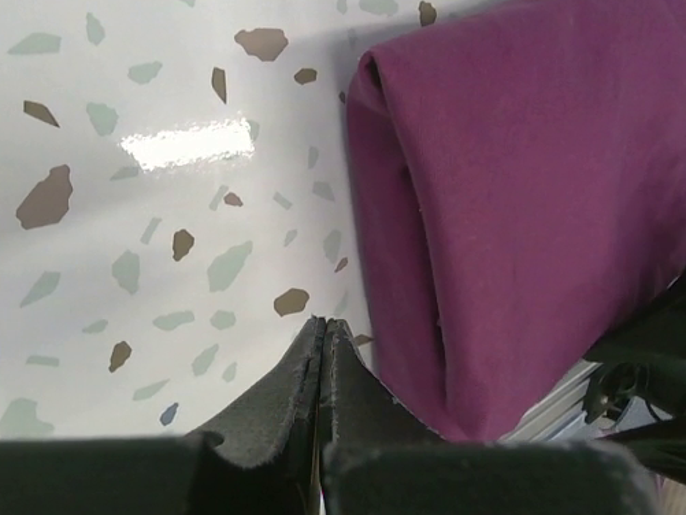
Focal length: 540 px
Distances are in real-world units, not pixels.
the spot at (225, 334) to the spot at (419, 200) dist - 10.6 centimetres
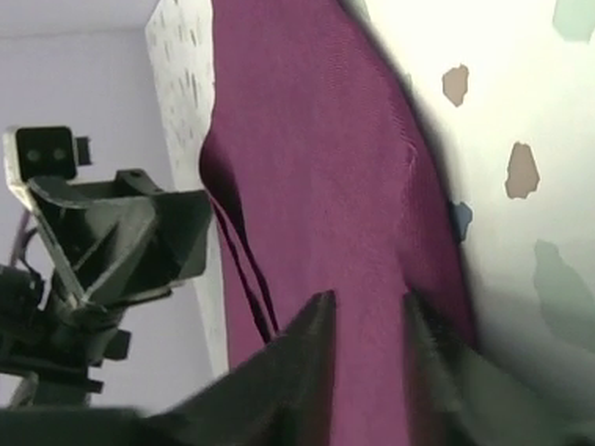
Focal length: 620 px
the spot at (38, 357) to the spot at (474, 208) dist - 43.4 centimetres
